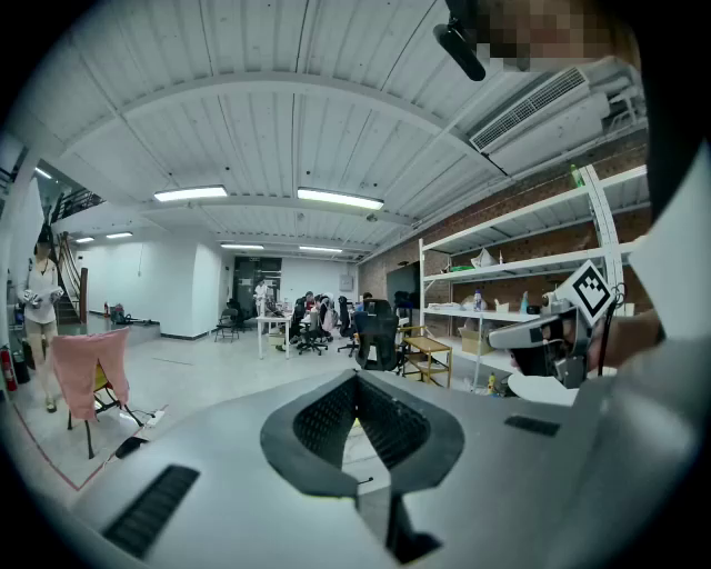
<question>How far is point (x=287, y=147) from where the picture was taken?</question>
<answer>About 1.59 m.</answer>
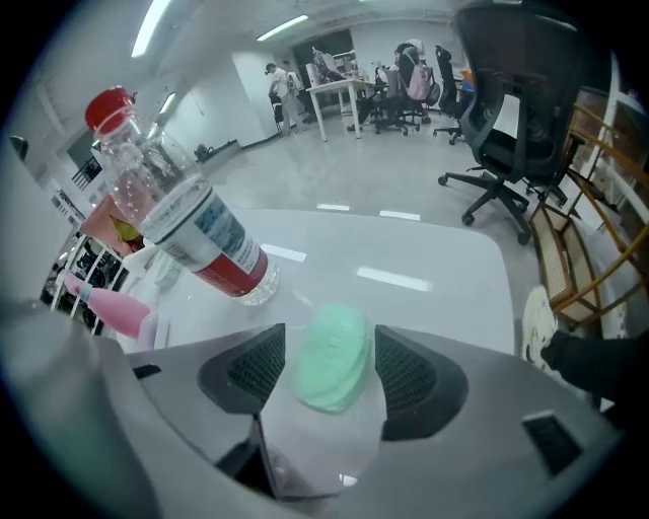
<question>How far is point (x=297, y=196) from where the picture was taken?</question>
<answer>About 1.13 m.</answer>
